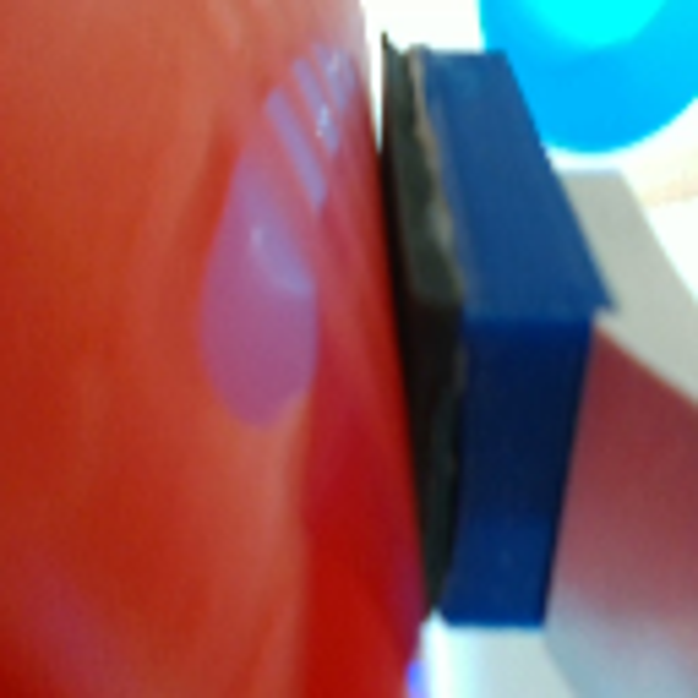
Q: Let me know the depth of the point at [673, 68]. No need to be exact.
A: Approximately 0.29 m.
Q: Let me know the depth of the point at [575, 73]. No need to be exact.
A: Approximately 0.31 m.
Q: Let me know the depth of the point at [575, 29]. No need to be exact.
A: Approximately 0.30 m.
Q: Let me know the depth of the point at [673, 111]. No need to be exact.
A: Approximately 0.29 m.
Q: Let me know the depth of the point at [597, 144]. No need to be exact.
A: Approximately 0.29 m.
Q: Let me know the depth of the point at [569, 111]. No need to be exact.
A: Approximately 0.30 m.
